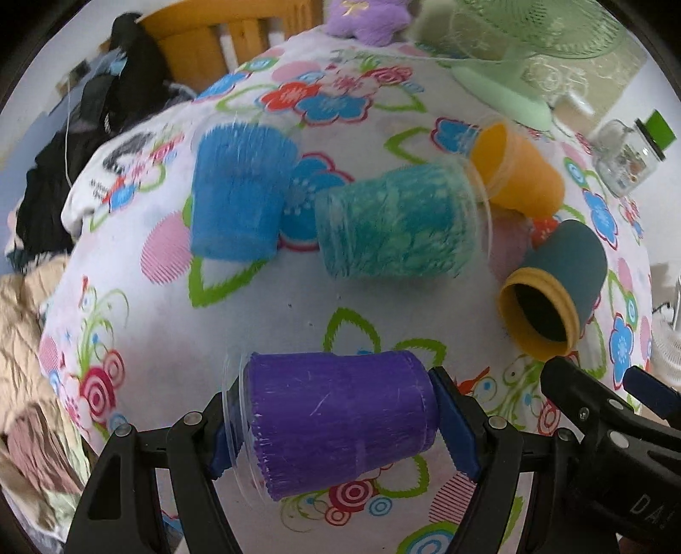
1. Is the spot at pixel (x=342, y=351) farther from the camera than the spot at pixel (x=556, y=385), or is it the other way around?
The spot at pixel (x=342, y=351).
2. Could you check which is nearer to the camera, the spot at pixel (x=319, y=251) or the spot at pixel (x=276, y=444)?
The spot at pixel (x=276, y=444).
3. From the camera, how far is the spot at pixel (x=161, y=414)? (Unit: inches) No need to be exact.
5 inches.
